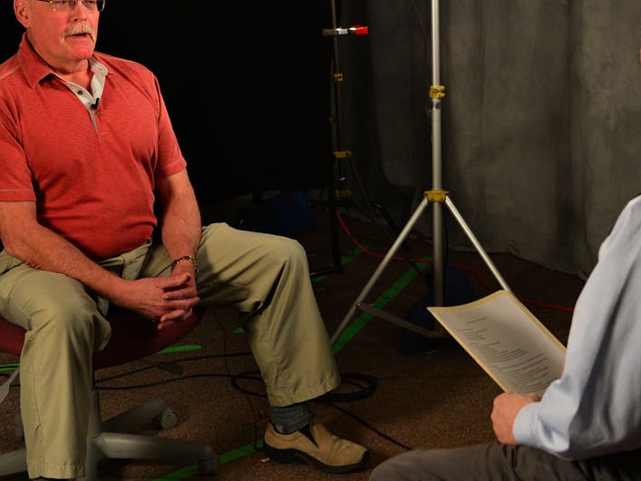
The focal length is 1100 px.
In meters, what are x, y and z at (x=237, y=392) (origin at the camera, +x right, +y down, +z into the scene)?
(-0.24, 0.45, 3.33)

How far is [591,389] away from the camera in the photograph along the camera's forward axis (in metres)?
1.39

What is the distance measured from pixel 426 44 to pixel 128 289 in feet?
8.09

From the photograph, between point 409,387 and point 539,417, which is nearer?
point 539,417

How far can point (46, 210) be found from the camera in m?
2.68

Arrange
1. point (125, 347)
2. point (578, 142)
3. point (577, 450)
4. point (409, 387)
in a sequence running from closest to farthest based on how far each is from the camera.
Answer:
1. point (577, 450)
2. point (125, 347)
3. point (409, 387)
4. point (578, 142)

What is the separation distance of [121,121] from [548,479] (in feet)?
5.18

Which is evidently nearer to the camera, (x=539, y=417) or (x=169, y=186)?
(x=539, y=417)

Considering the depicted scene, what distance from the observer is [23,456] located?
2768 millimetres

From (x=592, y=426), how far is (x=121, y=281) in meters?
1.44

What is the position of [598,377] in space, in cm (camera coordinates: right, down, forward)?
(35, 17, 138)

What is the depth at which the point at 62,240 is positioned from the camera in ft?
8.60

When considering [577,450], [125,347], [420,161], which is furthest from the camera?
[420,161]

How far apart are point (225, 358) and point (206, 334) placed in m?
0.25

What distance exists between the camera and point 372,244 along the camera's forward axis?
4795 mm

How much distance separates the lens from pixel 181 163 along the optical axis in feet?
9.62

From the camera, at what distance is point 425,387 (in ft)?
10.8

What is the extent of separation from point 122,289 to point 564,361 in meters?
1.20

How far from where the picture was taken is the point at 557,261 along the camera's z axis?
4.31 m

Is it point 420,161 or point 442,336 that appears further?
point 420,161

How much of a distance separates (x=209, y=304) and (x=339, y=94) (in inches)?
76.5

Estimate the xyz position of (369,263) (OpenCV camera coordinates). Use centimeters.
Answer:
(20, 9, 452)

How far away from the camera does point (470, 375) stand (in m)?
3.36
